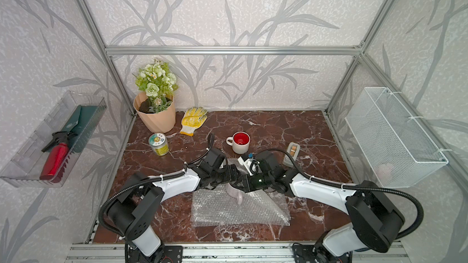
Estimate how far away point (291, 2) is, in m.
0.832
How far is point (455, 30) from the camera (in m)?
0.601
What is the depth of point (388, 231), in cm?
44.0
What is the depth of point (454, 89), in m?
0.604
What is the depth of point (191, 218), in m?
0.835
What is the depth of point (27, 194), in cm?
61.0
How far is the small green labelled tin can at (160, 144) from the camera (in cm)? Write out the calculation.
True size ≈ 12.1 cm
Edges: (154, 133), (165, 155)
Apparent size = sqrt((165 - 154)^2 + (155 - 133)^2) = 25 px
Focal length ≈ 210 px
Distance from the camera = focal length * true size / apparent size = 210 * 12.1 / 25 = 101.6 cm
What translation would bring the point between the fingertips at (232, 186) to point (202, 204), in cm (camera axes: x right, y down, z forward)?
-12.5, 8.2, 2.8
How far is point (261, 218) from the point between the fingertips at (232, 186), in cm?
17.1
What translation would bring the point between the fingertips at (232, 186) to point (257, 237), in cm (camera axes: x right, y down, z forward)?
9.5, 18.7, -3.7
